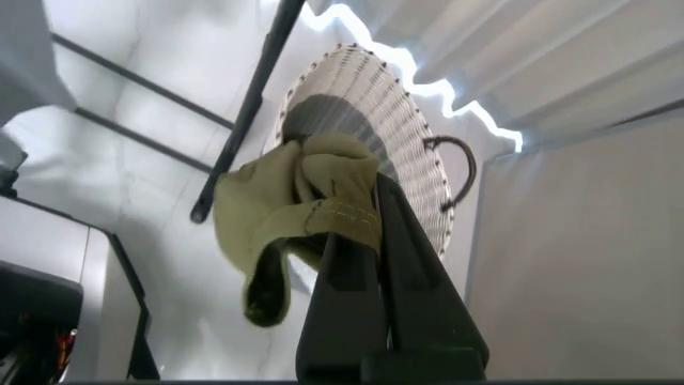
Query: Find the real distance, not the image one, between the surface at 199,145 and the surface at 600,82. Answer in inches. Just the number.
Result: 47.0
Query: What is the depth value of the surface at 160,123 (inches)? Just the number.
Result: 35.5
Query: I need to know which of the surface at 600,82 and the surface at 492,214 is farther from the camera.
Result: surface at 492,214
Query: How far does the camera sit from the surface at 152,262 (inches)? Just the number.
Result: 32.6
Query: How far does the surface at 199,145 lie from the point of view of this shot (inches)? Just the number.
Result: 36.6
